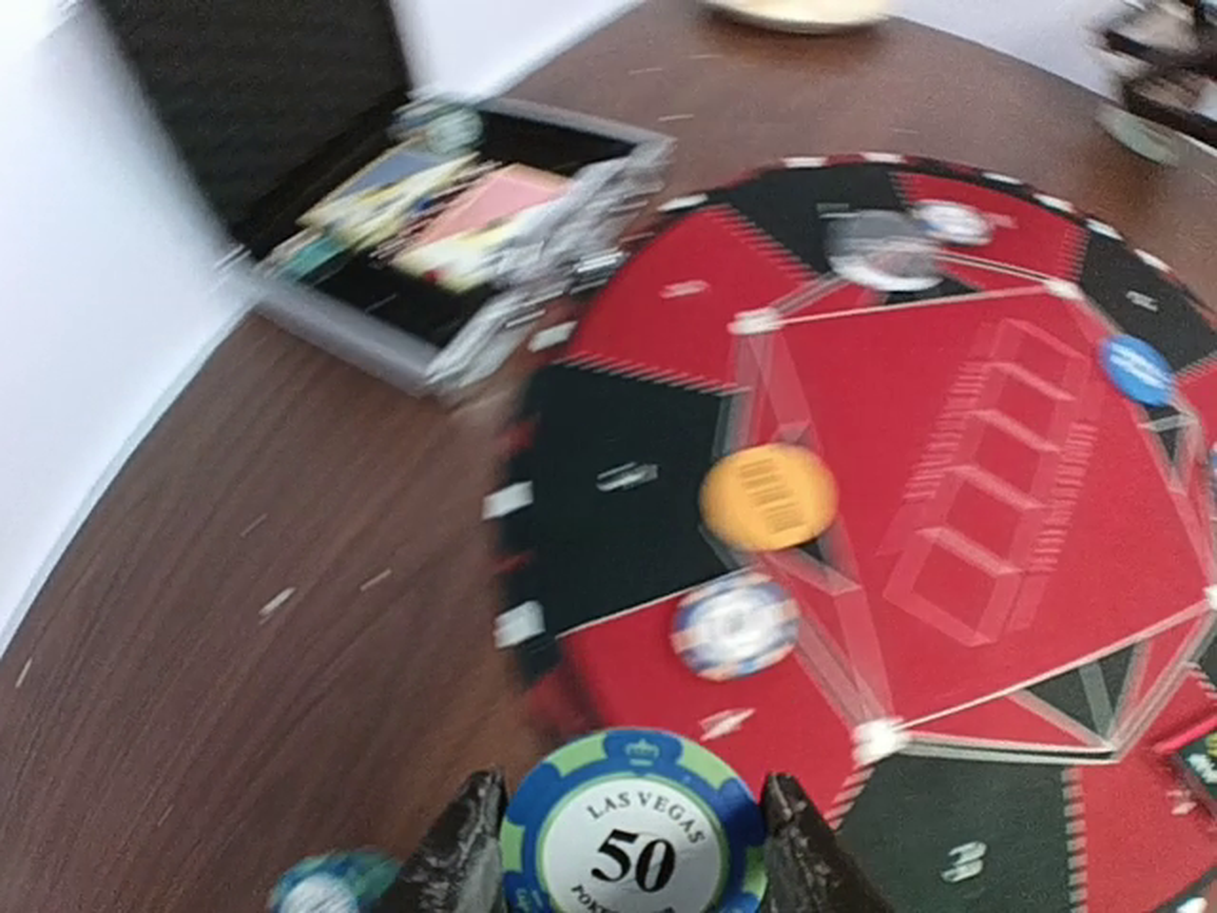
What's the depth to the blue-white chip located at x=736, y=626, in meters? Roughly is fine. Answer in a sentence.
The blue-white chip located at x=736, y=626 lies at roughly 0.24 meters from the camera.

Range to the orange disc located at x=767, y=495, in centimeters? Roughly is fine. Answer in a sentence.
Along the camera's viewing axis, the orange disc located at x=767, y=495 is 27 centimeters out.

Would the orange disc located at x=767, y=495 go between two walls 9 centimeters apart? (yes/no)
Yes

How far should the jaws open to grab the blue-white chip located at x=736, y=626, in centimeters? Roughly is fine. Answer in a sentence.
In reality, the blue-white chip located at x=736, y=626 is 5 centimeters wide.

